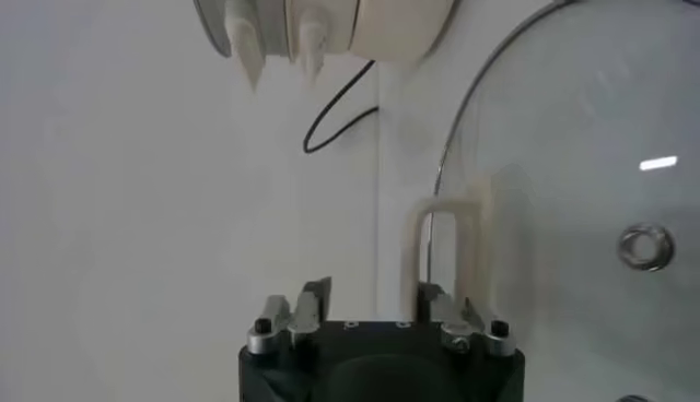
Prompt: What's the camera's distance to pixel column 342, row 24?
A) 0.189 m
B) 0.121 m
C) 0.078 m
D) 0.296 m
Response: D)

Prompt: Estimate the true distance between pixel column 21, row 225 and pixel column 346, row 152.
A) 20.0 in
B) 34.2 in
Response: A)

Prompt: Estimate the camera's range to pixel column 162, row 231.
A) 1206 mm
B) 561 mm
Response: B)

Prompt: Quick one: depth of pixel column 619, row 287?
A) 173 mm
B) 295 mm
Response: A)

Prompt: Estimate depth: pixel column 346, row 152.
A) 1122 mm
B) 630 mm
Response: B)

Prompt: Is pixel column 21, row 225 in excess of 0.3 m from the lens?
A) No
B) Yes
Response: B)

